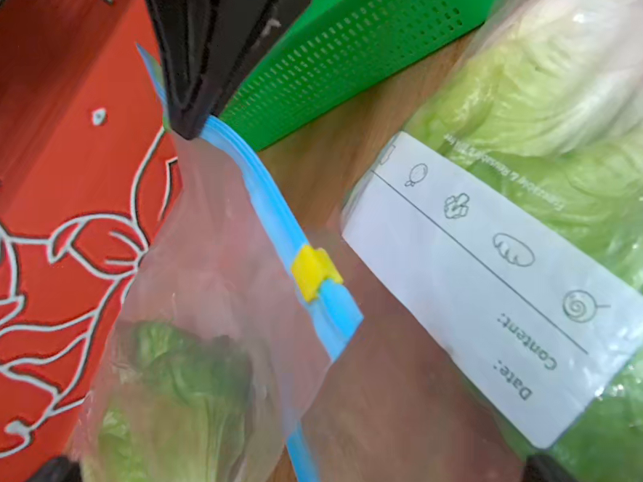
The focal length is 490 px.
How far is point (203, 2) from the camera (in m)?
0.184
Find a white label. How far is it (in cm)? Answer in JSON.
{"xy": [493, 280], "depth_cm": 16.6}
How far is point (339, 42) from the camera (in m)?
0.395
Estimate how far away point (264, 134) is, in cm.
50.5
